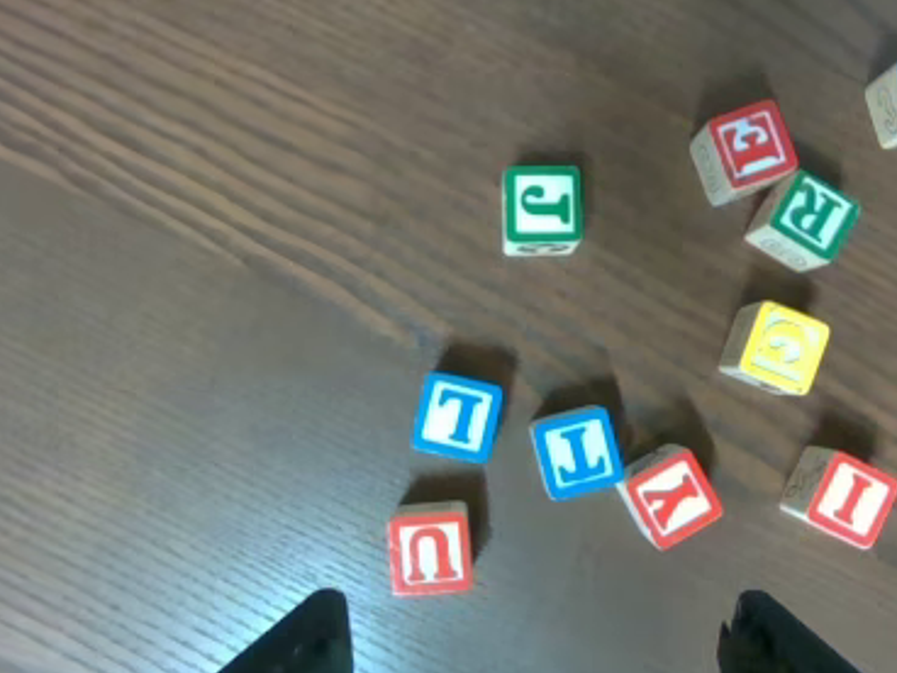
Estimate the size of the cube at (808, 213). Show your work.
Real size ≈ 3.5 cm
Edges: (780, 262), (825, 186)
Size in the image = √((825 − 780)² + (262 − 186)²) = 88 px
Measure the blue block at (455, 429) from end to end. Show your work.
Real size ≈ 3.1 cm
Edges: (450, 458), (466, 379)
Size in the image = √((466 − 450)² + (458 − 379)²) = 81 px
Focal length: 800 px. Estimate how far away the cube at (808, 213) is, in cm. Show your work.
Depth = focal length × real size ÷ size in the image = 800 × 3.5 ÷ 88 = 31.8 cm
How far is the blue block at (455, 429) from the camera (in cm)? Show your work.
Depth = focal length × real size ÷ size in the image = 800 × 3.1 ÷ 81 = 30.6 cm
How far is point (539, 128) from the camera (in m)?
0.343
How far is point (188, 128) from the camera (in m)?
0.333
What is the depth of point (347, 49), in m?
0.339
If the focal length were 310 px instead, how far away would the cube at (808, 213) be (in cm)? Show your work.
Depth = focal length × real size ÷ size in the image = 310 × 3.5 ÷ 88 = 12.3 cm
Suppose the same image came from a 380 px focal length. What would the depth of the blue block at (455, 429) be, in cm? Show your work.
Depth = focal length × real size ÷ size in the image = 380 × 3.1 ÷ 81 = 14.5 cm
